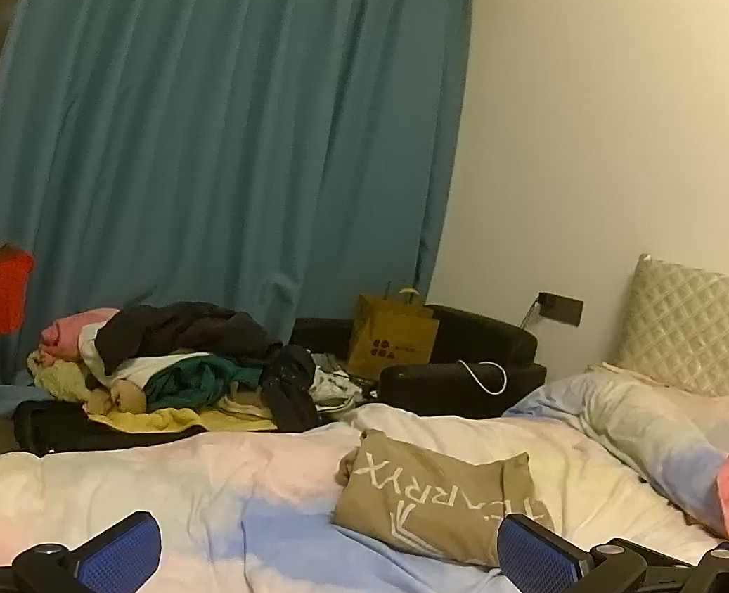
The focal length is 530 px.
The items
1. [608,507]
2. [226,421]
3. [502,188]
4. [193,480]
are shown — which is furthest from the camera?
[502,188]

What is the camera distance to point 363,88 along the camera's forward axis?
1.906 m

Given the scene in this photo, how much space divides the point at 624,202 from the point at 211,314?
1331 mm

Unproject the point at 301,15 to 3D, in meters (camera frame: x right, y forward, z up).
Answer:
(-0.201, 1.679, 1.018)

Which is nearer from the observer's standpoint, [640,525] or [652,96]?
[640,525]

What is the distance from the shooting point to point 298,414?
129.0 centimetres

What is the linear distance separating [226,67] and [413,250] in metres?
1.055

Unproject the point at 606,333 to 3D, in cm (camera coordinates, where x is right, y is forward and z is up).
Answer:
(80.2, 161.4, -9.4)

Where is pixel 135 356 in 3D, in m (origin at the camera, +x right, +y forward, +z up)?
(-0.552, 1.179, -0.131)

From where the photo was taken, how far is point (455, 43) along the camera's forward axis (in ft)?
6.901

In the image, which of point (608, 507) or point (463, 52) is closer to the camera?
point (608, 507)

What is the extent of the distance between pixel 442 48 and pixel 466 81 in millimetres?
182

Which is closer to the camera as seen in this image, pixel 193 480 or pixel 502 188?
pixel 193 480

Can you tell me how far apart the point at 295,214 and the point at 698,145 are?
1.356m

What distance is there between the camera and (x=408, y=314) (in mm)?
1835

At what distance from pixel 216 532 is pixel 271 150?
1433mm

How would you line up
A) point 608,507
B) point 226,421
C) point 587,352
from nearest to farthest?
point 608,507, point 226,421, point 587,352

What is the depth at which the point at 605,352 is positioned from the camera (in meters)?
1.614

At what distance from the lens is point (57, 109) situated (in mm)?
1272

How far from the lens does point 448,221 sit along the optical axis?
2.213 m

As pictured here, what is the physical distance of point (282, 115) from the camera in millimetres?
1710

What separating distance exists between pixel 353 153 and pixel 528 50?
2.747 ft

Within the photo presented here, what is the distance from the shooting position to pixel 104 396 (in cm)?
115.6
